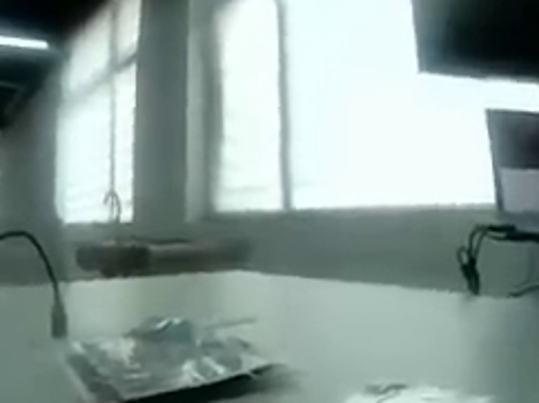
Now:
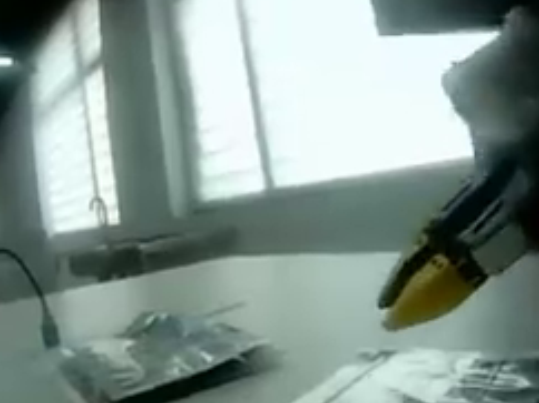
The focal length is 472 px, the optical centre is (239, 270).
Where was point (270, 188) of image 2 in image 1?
[287, 208]
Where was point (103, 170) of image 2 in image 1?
[122, 167]
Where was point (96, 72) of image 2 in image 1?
[129, 69]
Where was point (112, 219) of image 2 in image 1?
[124, 216]
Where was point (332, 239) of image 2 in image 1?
[343, 266]
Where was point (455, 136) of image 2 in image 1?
[479, 182]
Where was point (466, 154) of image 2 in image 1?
[488, 201]
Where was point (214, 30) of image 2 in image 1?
[253, 44]
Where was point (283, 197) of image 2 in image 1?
[299, 218]
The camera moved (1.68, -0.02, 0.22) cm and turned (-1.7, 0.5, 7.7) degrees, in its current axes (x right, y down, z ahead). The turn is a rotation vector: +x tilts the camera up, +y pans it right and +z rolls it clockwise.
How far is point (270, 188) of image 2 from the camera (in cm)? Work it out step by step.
Match in image 1: (287, 208)
Lens distortion: small
Without the rotation = (287, 208) rotated by (1.7, -0.5, -7.7) degrees = (273, 188)
Parallax in x = 273 − 270 = 3 px, too small to triangulate
Estimated depth ≈ 201.4 cm
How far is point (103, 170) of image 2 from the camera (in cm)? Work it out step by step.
Match in image 1: (122, 167)
Lens distortion: too large to triangulate
Estimated depth ≈ 311.3 cm
